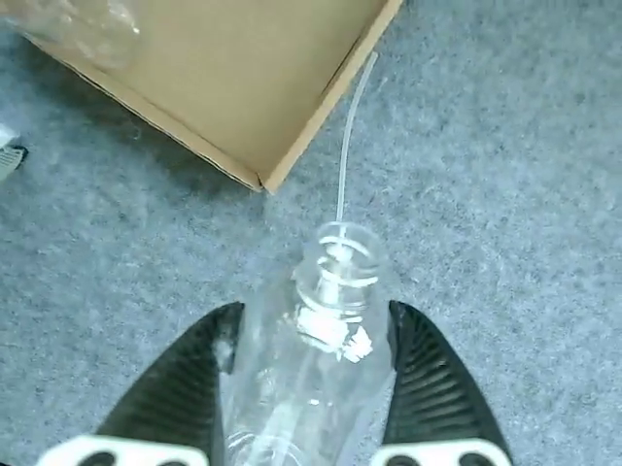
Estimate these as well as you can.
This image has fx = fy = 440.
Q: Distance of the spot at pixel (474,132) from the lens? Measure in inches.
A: 9.8 in
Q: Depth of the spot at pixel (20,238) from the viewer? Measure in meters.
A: 0.238 m
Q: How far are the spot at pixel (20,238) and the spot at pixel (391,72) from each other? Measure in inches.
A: 8.7 in
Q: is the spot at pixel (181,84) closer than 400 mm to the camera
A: yes
